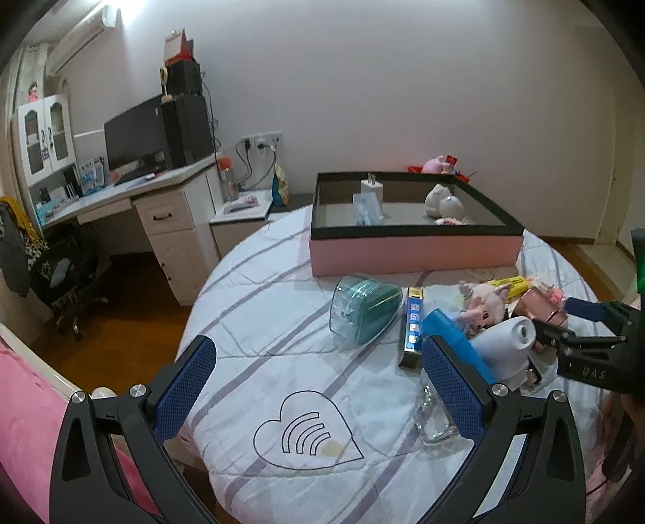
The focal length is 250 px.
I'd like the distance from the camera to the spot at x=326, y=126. 1.203 meters.
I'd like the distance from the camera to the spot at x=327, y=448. 0.123 meters.
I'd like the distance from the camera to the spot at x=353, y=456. 0.117 meters.
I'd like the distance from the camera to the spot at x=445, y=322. 0.154 meters.
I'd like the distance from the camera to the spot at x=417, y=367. 0.166 meters.
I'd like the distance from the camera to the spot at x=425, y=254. 0.255 meters.
